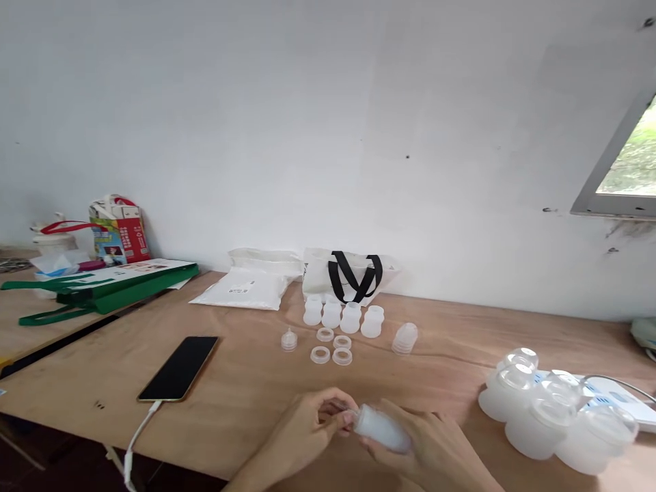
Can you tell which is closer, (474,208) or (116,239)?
(474,208)

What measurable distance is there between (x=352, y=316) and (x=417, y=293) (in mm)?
326

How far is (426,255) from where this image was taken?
2.369 feet

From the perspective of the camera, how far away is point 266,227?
30.15 inches

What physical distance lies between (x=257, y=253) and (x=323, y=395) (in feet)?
2.076

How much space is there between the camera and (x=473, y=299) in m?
0.751

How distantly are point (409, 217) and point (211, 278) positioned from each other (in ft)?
2.517

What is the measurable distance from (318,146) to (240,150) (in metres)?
0.257

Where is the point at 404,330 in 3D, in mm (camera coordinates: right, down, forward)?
(176, 256, 501)

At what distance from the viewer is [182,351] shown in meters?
0.471

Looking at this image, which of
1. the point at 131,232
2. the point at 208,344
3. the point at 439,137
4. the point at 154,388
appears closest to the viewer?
the point at 154,388

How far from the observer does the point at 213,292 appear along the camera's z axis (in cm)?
69.0

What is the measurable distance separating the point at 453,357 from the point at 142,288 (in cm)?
92.5

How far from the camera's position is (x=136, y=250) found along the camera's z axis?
0.841m

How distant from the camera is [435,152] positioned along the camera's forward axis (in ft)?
2.027

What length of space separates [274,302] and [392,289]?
417mm

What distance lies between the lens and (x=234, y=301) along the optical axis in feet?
2.103

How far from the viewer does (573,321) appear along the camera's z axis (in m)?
0.716

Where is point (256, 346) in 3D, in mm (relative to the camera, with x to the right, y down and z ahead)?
(-166, 311, 499)

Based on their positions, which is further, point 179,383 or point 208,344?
point 208,344

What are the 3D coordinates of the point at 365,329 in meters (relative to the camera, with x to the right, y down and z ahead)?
(0.097, 0.281, 0.556)

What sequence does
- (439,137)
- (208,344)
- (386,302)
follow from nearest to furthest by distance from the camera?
1. (208,344)
2. (439,137)
3. (386,302)

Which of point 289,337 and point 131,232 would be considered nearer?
point 289,337
